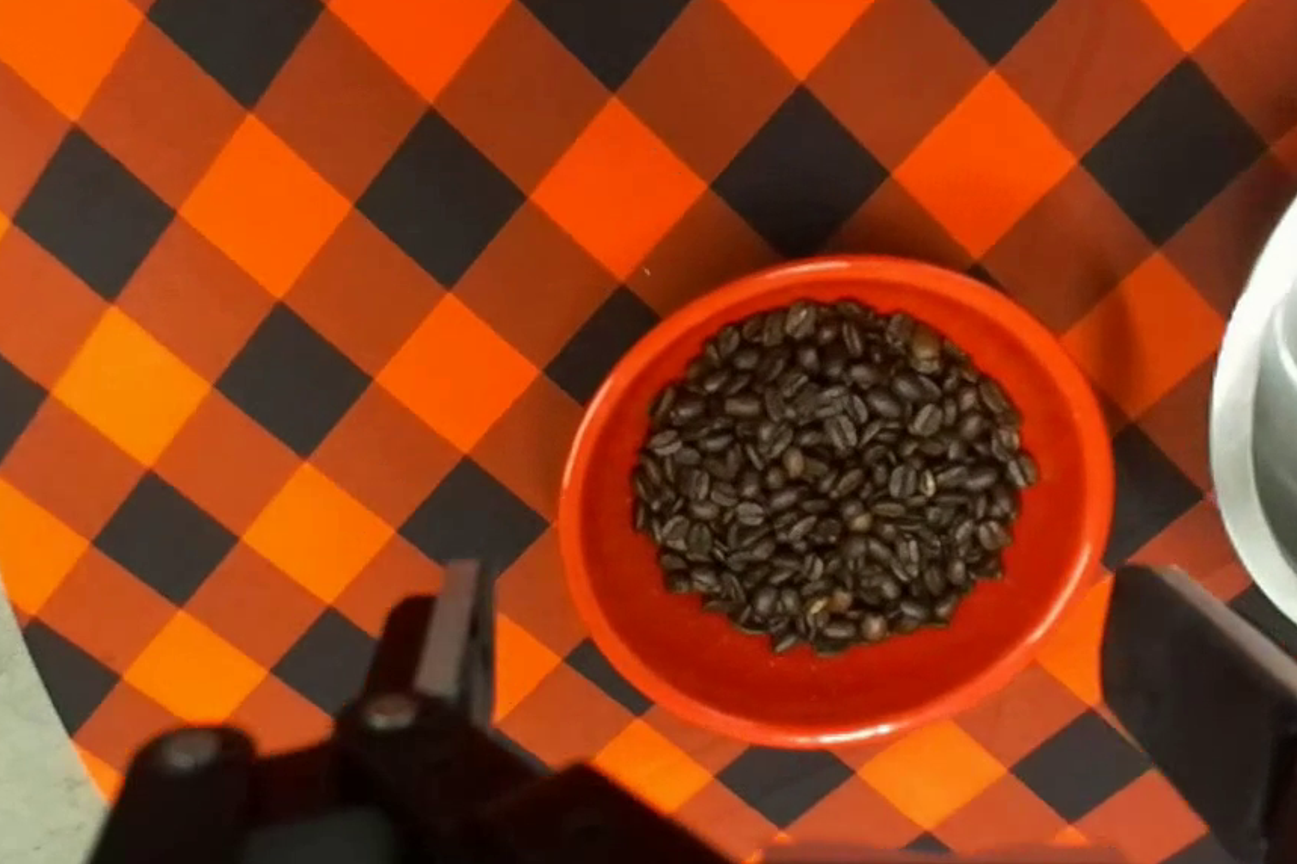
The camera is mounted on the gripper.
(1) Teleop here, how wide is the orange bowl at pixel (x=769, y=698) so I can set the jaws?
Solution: Approx. 160 millimeters
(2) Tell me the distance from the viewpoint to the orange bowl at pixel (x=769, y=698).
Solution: Approx. 368 millimeters
